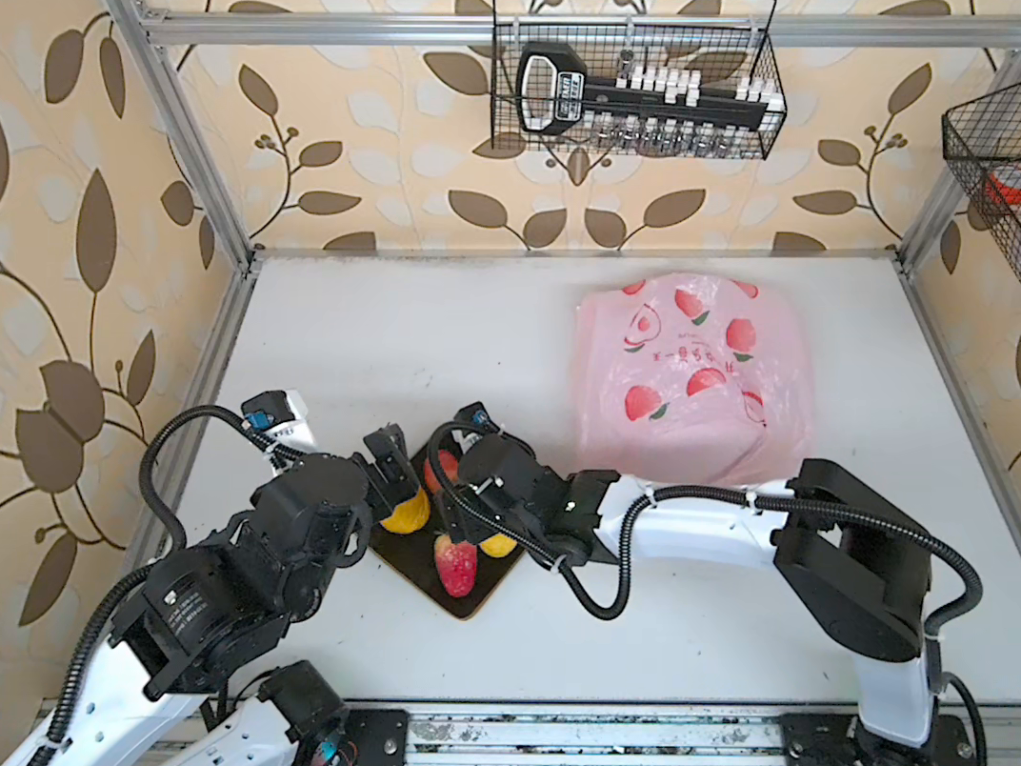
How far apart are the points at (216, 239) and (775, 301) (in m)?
0.926
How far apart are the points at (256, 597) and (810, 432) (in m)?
0.685
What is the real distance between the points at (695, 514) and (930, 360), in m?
0.727
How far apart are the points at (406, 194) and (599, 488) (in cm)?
69.8
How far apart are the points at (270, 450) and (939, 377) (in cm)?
97.1
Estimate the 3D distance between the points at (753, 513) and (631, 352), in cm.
48.6
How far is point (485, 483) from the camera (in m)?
0.665
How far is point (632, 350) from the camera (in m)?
1.001
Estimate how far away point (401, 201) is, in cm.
118.6
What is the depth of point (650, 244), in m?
1.249
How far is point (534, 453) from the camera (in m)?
0.781
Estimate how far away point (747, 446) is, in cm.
98.2
